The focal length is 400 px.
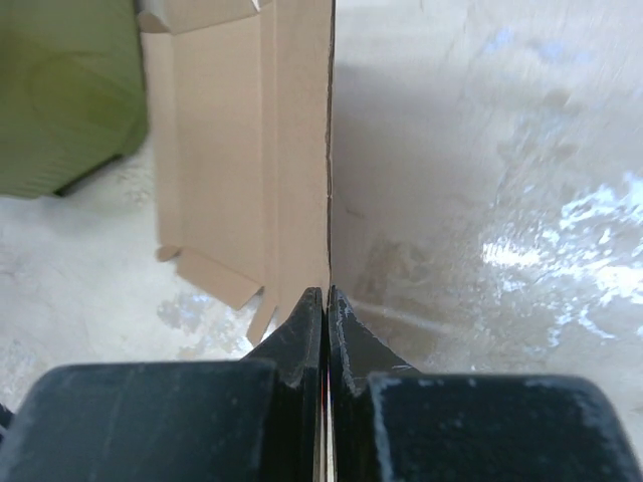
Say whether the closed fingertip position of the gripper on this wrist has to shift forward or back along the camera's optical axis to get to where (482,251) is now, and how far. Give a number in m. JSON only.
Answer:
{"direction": "forward", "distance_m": 0.124}

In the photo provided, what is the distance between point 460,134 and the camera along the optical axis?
0.29m

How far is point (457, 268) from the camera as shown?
0.28 metres

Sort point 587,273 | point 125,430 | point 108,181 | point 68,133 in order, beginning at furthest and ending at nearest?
point 108,181 > point 68,133 > point 587,273 > point 125,430

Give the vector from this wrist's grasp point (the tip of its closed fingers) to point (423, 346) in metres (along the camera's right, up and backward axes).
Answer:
(0.069, -0.054, -0.133)

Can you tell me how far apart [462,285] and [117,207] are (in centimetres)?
38.3

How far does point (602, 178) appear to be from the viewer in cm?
24.7

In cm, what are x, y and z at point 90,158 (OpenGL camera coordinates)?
(-25.4, 9.5, -41.6)

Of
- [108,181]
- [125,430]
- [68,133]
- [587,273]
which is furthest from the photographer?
[108,181]

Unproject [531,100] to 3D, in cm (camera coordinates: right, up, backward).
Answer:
(14.0, 10.1, -27.1)

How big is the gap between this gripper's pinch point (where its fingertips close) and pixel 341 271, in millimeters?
169

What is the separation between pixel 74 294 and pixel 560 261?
1.637ft

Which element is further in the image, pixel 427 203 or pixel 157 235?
pixel 157 235

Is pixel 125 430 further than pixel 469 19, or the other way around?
pixel 469 19

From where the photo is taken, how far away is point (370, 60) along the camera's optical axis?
0.33 metres

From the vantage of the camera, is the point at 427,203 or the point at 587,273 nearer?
the point at 587,273

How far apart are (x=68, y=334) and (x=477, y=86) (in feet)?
1.64

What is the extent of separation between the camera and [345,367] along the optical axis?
7.5 centimetres

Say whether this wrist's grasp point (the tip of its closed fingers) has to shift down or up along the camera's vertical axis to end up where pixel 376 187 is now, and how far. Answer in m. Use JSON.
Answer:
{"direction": "up", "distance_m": 0.065}

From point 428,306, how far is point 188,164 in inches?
10.29

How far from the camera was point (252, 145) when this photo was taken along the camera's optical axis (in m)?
0.33

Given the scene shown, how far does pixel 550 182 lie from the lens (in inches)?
10.24

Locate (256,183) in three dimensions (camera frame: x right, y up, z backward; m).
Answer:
(-0.061, 0.053, -0.329)

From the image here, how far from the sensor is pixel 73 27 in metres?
0.35

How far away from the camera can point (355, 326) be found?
0.333ft

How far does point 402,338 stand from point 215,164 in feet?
0.73

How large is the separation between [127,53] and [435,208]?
14.03 inches
